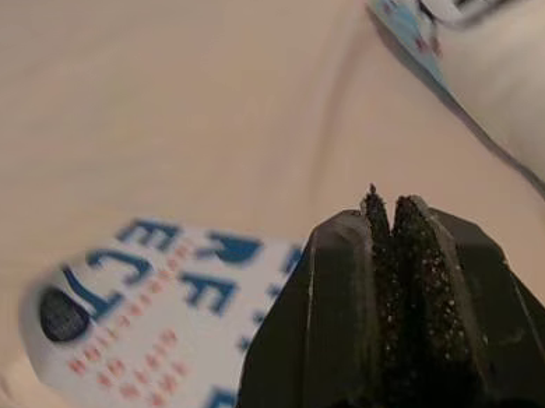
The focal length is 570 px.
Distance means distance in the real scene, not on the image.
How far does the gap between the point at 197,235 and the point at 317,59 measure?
0.732 feet

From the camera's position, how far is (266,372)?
0.211ft

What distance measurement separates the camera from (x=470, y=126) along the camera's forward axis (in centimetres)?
41.9

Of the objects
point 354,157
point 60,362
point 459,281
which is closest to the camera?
point 459,281

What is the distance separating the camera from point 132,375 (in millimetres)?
304

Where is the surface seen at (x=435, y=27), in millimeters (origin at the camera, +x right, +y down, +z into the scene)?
(120, -130, 407)

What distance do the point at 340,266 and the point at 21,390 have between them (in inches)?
11.69

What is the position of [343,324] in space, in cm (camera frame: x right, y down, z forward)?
(0.8, 1.4, 6.5)

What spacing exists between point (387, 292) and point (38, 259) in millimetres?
390

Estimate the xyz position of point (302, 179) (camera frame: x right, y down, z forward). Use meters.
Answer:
(0.022, -0.018, 0.419)

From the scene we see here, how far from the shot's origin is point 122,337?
1.062 feet

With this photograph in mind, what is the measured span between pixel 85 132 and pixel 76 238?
13.1cm

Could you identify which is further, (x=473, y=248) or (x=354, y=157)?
(x=354, y=157)

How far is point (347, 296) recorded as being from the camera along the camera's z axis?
0.07 m

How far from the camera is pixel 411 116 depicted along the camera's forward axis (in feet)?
1.45

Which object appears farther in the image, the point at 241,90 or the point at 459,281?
the point at 241,90

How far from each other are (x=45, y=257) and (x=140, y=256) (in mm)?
81

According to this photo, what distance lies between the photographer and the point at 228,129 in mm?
480

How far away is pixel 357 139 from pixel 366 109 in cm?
3.8

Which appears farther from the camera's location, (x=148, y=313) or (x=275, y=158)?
(x=275, y=158)

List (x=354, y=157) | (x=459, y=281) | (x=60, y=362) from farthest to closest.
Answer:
(x=354, y=157), (x=60, y=362), (x=459, y=281)

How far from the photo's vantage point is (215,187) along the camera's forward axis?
0.43 metres

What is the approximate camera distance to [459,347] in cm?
6.1
